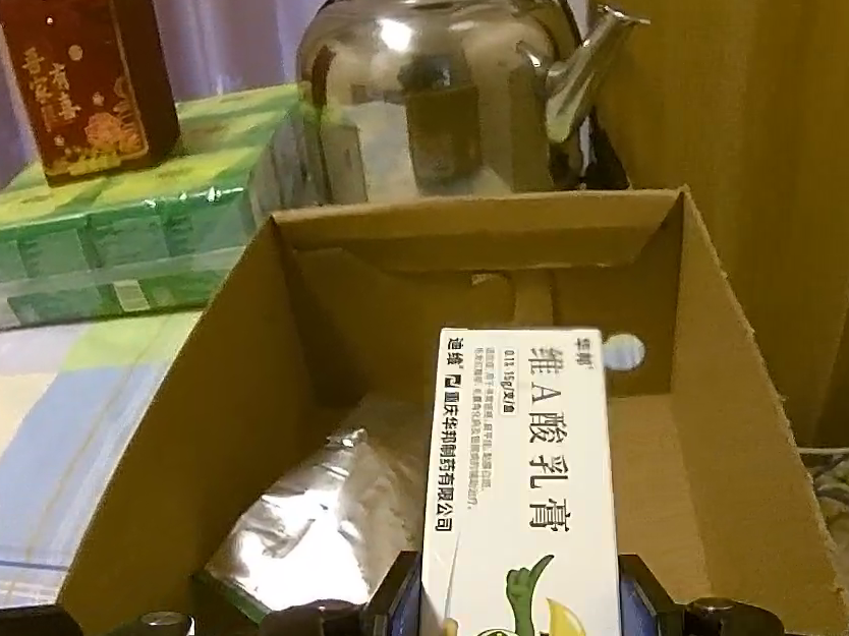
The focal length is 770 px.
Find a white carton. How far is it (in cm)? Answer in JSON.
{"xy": [517, 620], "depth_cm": 12.3}
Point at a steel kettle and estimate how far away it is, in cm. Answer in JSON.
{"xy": [449, 73], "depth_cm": 49.7}
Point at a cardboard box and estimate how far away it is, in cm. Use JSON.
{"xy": [336, 307], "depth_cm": 38.9}
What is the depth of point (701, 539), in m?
0.346
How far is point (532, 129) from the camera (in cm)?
52.2
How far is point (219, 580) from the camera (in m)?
0.263
